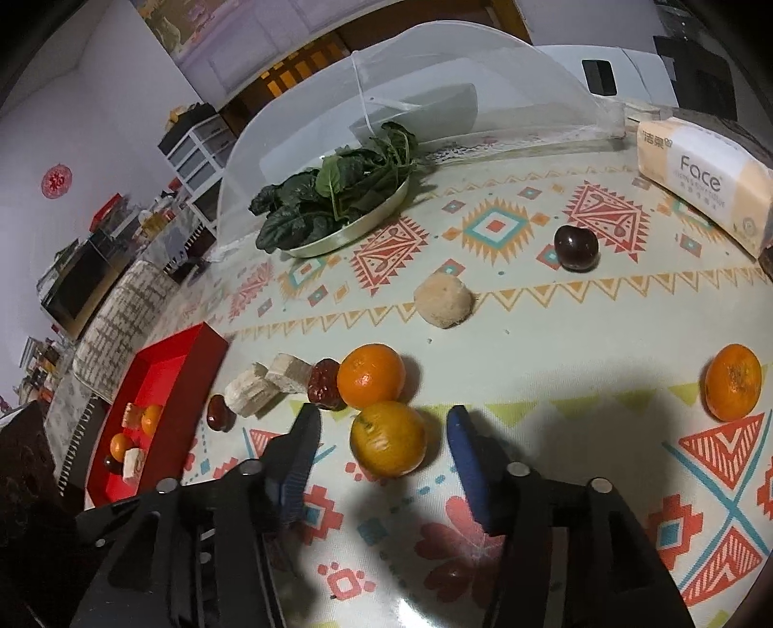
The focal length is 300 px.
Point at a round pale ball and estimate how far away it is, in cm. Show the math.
Pixel: (443, 301)
Edge pixels: (423, 281), (464, 321)
Span in the image = sqrt((464 - 423)^2 + (321 - 281)^2) = 57 px
Physical span ≈ 3.2 cm
Depth = focal length * physical span / span in the image = 300 * 3.2 / 57 = 16.8 cm
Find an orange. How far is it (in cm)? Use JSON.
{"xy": [388, 438], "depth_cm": 11.1}
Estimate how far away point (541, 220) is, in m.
0.186
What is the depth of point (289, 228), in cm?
27.0
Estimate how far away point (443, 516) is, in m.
0.105
